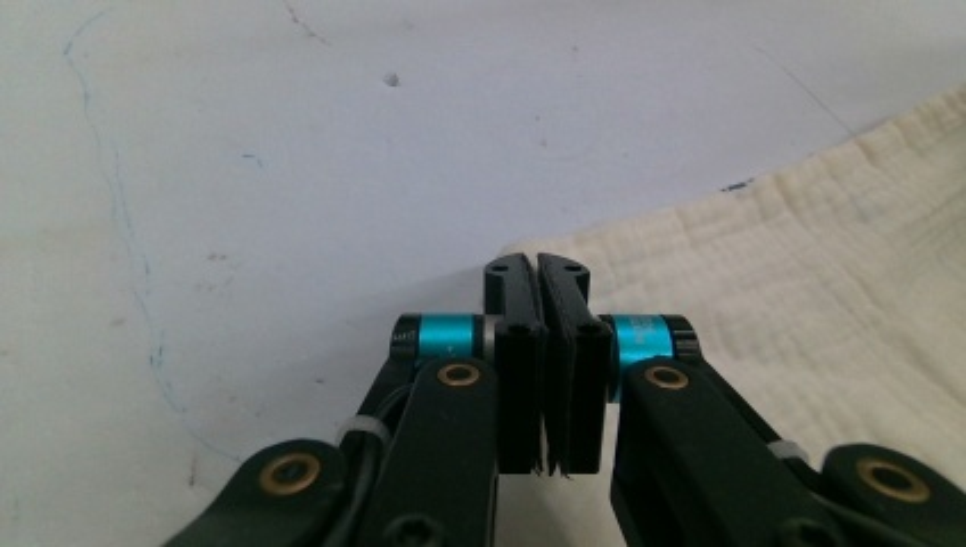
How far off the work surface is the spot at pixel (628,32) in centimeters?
0.0

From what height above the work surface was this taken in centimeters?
12.4

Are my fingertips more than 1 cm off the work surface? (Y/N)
Y

